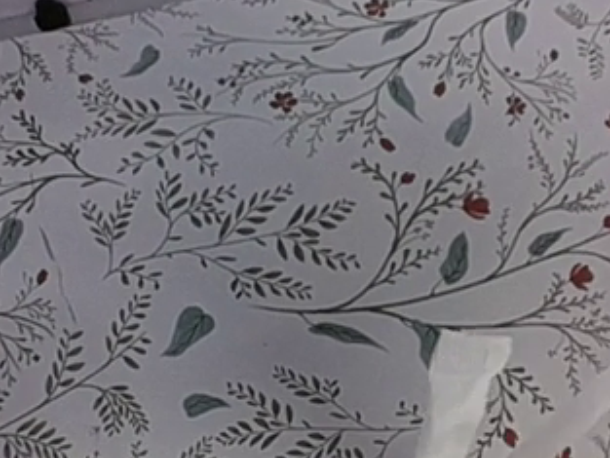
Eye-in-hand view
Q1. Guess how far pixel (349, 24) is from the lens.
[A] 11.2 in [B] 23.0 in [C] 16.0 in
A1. [C] 16.0 in

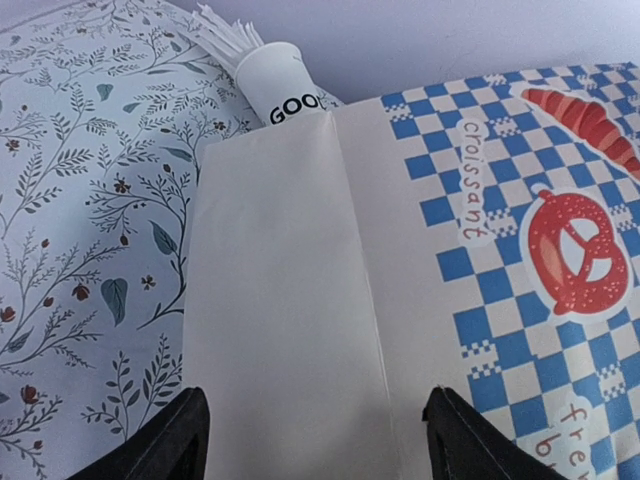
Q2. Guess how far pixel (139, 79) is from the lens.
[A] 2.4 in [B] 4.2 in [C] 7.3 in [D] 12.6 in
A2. [D] 12.6 in

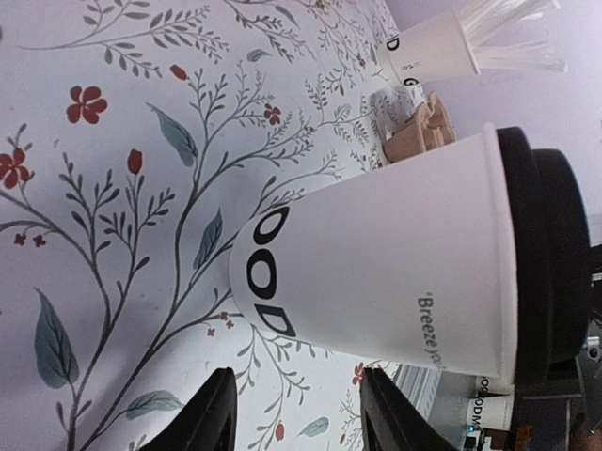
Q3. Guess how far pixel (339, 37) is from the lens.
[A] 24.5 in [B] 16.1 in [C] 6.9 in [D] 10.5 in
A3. [D] 10.5 in

